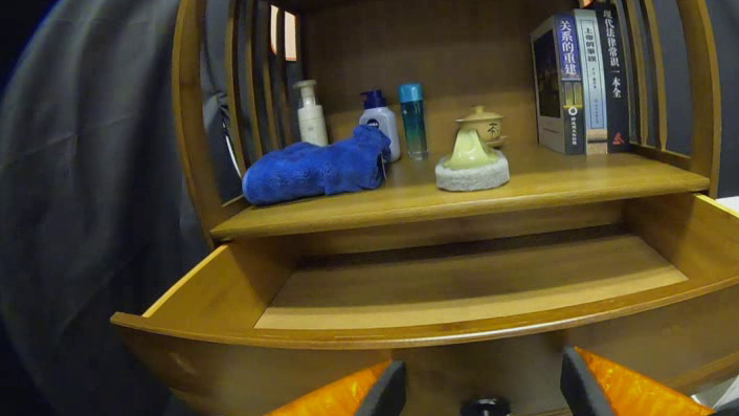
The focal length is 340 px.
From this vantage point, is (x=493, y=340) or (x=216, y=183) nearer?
(x=493, y=340)

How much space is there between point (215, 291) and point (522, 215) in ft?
1.29

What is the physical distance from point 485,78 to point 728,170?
3.016 feet

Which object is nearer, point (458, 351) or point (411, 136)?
point (458, 351)

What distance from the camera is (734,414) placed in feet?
0.10

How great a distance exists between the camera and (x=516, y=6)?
494 mm

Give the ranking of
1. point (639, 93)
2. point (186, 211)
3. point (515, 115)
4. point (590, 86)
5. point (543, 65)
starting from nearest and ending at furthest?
point (639, 93)
point (590, 86)
point (543, 65)
point (515, 115)
point (186, 211)

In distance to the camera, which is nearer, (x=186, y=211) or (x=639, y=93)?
(x=639, y=93)

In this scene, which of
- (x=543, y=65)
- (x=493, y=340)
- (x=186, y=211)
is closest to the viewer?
(x=493, y=340)

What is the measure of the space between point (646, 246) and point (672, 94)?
66.3cm

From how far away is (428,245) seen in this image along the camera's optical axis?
1.536 ft

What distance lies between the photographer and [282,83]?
1.707ft

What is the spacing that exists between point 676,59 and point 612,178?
757 mm

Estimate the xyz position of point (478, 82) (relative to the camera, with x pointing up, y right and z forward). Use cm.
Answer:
(26.5, 18.2, 56.2)

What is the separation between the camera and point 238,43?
0.41 meters

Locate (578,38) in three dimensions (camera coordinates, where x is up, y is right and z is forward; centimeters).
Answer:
(27.7, 25.7, 34.9)

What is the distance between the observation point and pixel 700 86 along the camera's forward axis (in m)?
0.20

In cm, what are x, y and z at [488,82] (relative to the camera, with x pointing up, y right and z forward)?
(26.6, 19.9, 55.9)

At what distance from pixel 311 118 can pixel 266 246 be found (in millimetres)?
261

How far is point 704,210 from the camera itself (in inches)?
8.01

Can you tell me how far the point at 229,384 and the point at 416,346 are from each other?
5.01 inches

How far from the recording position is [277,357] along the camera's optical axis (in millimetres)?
148

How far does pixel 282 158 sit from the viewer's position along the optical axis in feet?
1.29
